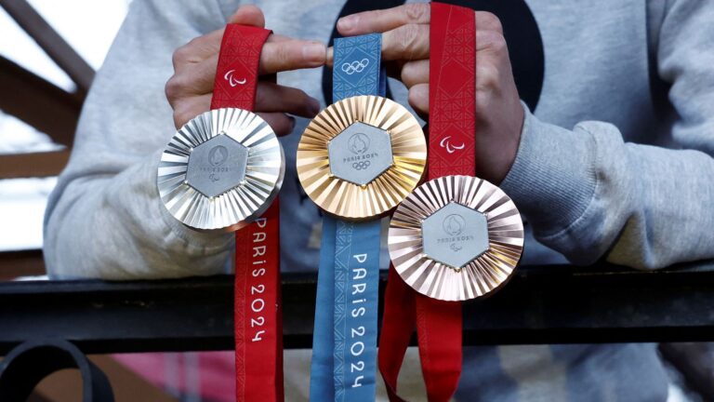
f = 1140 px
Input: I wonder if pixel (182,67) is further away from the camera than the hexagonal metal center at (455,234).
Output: yep
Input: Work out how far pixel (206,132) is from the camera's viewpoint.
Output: around 0.806 m
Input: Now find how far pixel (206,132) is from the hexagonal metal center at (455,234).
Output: around 0.194 m
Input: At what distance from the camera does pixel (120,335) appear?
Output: around 0.834 m
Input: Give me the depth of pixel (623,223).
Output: around 0.845 m
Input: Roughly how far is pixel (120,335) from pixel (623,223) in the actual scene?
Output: around 0.380 m
